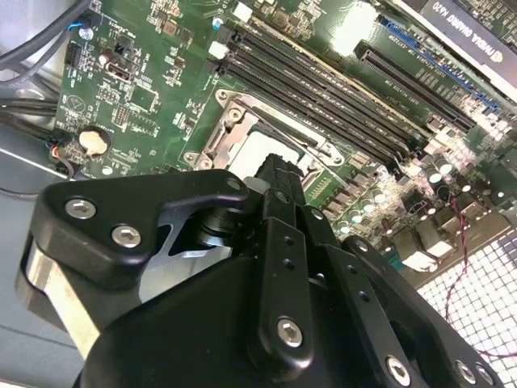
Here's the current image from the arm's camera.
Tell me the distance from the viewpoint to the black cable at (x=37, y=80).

222 millimeters

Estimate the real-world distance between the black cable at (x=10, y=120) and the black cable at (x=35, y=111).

30 millimeters

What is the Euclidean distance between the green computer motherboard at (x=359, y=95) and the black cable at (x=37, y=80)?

219 millimeters

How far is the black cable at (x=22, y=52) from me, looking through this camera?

150 millimeters

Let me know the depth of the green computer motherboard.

200 millimeters

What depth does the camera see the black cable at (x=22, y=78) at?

153 millimeters

